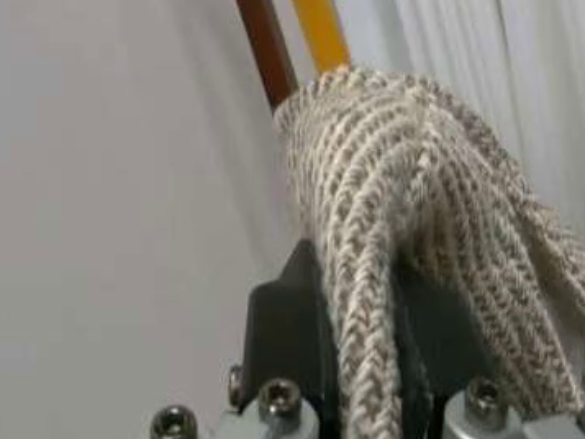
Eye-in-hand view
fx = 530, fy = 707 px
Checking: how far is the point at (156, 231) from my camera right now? 26.7 inches
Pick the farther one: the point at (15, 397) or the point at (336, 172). The point at (15, 397)
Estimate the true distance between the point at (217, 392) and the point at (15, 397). 10.6 inches
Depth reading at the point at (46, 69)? 23.3 inches
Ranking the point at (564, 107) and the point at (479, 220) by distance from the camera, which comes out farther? The point at (564, 107)
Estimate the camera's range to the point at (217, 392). 27.8 inches
